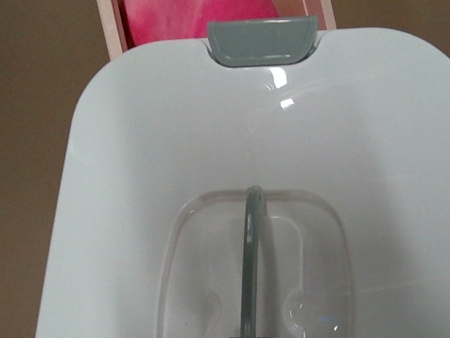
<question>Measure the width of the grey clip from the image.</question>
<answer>2.4 cm.</answer>
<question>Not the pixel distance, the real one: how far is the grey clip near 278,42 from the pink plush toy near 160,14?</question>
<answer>21.0 cm.</answer>
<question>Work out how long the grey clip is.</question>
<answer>5.7 cm.</answer>
